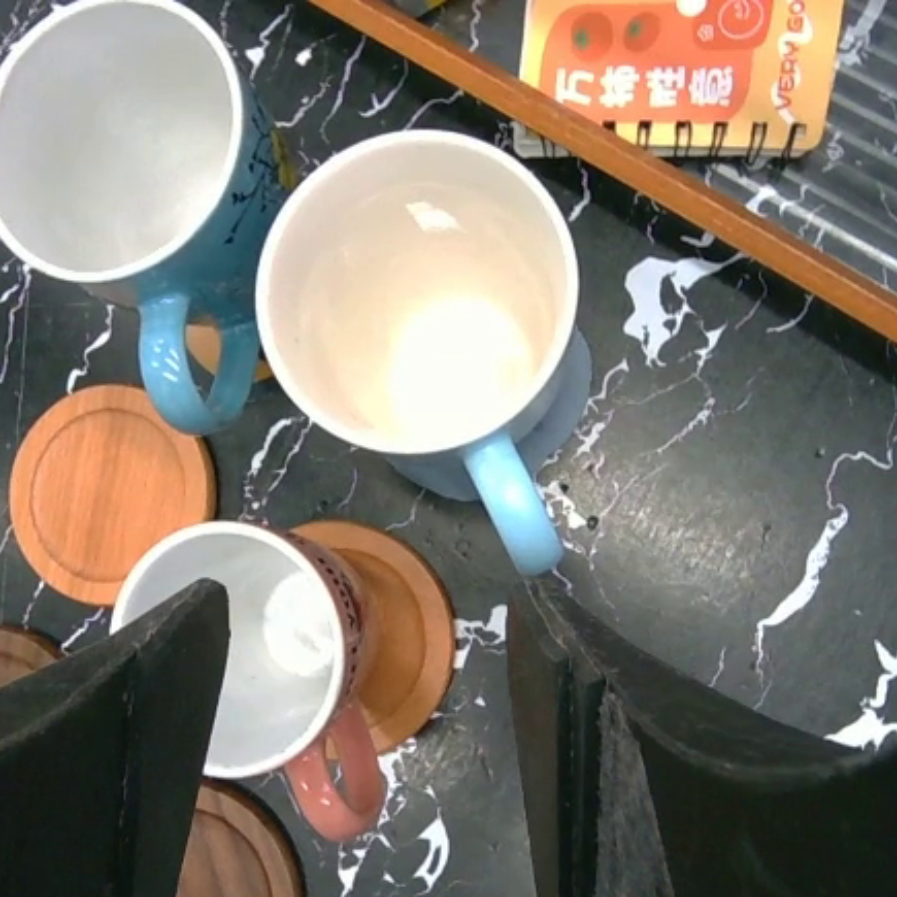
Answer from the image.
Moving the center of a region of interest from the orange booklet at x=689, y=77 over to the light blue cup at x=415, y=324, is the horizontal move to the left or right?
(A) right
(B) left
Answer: (B) left
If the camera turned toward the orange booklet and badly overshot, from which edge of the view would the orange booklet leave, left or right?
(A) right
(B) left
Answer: (B) left
